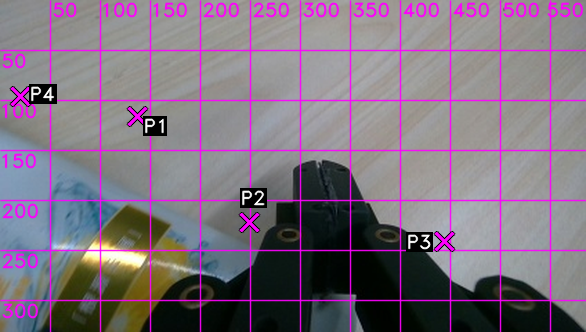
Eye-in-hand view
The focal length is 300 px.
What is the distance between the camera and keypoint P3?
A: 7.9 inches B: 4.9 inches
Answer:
B: 4.9 inches
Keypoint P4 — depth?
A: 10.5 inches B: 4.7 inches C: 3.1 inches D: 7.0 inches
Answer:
B: 4.7 inches
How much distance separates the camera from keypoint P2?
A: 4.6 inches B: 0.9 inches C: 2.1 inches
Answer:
A: 4.6 inches
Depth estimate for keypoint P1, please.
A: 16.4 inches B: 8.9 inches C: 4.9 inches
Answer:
C: 4.9 inches
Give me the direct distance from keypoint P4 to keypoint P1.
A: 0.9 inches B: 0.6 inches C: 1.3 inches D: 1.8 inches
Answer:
D: 1.8 inches
